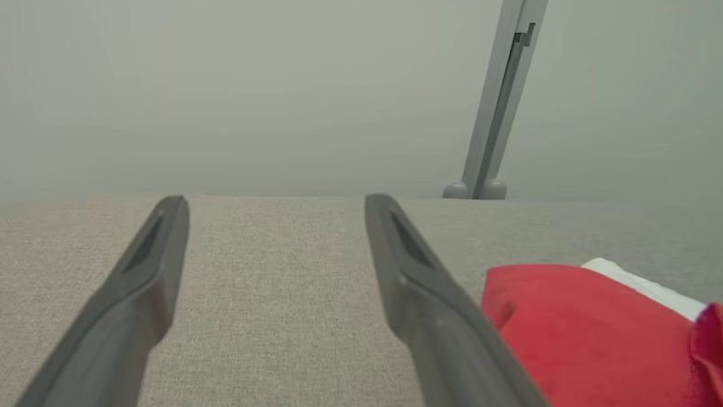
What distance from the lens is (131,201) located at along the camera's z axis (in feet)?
1.383

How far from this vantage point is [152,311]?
0.240ft

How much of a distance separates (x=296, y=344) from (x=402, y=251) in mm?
206

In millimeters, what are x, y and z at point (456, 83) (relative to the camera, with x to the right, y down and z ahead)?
(145, -185, 710)

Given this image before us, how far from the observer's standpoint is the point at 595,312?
222 mm

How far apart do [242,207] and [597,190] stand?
68.7cm

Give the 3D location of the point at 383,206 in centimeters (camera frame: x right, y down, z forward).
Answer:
(0.5, 0.1, 10.1)

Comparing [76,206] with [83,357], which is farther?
[76,206]

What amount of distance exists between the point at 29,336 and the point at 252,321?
14.0 centimetres

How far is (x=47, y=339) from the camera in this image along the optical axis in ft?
0.824

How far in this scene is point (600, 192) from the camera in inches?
34.04

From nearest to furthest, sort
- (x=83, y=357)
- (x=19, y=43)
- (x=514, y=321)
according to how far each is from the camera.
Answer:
(x=83, y=357) < (x=514, y=321) < (x=19, y=43)

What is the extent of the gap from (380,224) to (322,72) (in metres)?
0.605

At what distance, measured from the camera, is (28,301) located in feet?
0.908

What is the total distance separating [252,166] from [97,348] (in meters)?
0.681

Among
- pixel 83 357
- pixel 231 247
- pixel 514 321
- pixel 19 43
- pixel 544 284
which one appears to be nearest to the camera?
pixel 83 357

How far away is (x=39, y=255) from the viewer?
0.321 metres

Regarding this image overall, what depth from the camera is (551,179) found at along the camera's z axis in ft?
2.750

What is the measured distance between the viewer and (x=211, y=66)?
24.75 inches

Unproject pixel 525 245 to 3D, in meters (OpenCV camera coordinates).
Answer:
(0.135, 0.035, 0.404)

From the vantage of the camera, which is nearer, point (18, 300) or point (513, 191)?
point (18, 300)

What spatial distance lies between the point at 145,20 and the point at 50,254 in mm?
398

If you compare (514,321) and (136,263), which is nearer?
(136,263)
